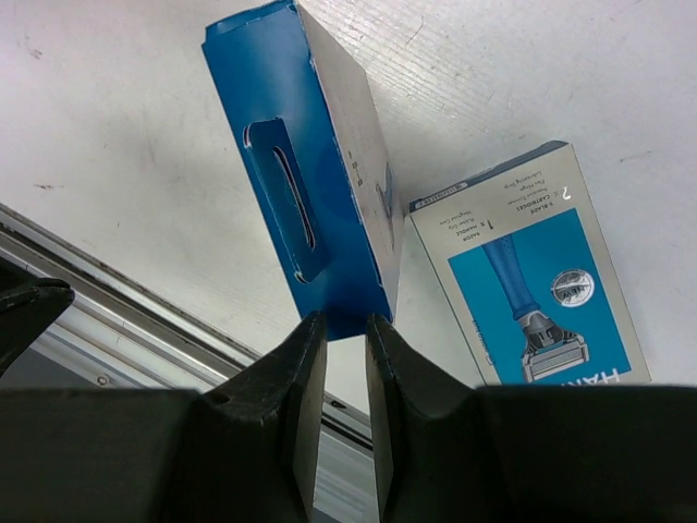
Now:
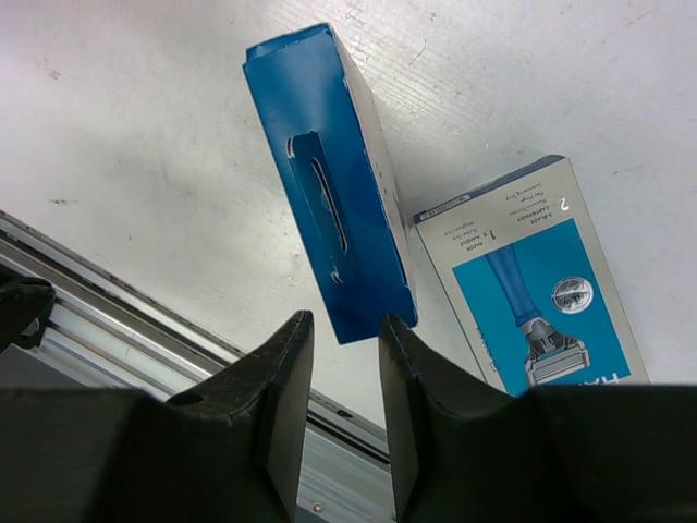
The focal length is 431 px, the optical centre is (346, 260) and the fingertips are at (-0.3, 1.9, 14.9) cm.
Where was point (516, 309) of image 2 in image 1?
[514, 302]
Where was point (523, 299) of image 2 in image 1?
[521, 291]
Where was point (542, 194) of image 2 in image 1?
[543, 182]
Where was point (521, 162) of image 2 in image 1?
[522, 149]
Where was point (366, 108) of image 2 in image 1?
[347, 92]
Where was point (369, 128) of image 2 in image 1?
[350, 113]
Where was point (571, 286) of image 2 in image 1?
[571, 278]
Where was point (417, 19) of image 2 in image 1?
out of view
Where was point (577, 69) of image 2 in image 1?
[584, 49]
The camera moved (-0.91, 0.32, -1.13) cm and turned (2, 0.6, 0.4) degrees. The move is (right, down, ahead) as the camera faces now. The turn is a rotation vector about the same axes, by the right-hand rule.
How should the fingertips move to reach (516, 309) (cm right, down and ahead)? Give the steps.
Match in image 1: (514, 302)
Lens distortion: small
With the camera's turn undone = (514, 302) rotated by (-2, -0.6, -0.4) degrees = (510, 316)
Disparity in y = 316 − 309 = 7 px, too small to triangulate
Estimated depth ≈ 31.6 cm
Right of the camera ≈ 12.6 cm
Down from the camera ≈ 3.7 cm
From the fingertips = (right, down, depth) − fingertips = (12.6, 3.7, 31.6) − (-0.3, 1.9, 14.9) = (12.9, 1.8, 16.7) cm
Would closing now pinch that exact spot? no
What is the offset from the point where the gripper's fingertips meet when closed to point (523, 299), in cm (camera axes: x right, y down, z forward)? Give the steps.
Match in image 1: (521, 291)
Lens distortion: small
With the camera's turn undone = (521, 291) rotated by (-2, -0.6, -0.4) degrees = (517, 305)
Disparity in x = 517 − 523 = -6 px, too small to triangulate
Estimated depth ≈ 31.3 cm
Right of the camera = (x − centre x) × depth ÷ focal length = (523 − 346) × 31.3 ÷ 431 = 12.9 cm
Down from the camera = (y − centre y) × depth ÷ focal length = (299 − 260) × 31.3 ÷ 431 = 2.8 cm
From the fingertips = (right, down, depth) − fingertips = (12.9, 2.8, 31.3) − (-0.3, 1.9, 14.9) = (13.2, 0.9, 16.4) cm
Would closing now pinch that exact spot? no
